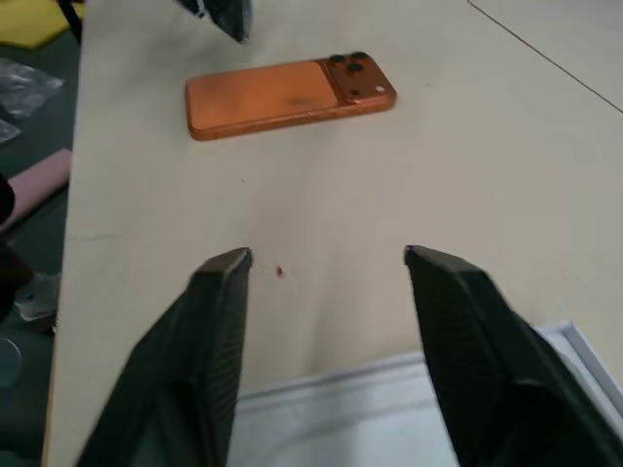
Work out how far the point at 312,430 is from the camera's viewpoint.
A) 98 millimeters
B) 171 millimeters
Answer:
B
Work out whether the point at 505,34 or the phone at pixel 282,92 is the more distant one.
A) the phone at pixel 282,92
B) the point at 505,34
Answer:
B
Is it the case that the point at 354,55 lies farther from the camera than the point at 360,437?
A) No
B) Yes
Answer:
B
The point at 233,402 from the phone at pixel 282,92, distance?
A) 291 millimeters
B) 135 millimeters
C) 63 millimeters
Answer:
A
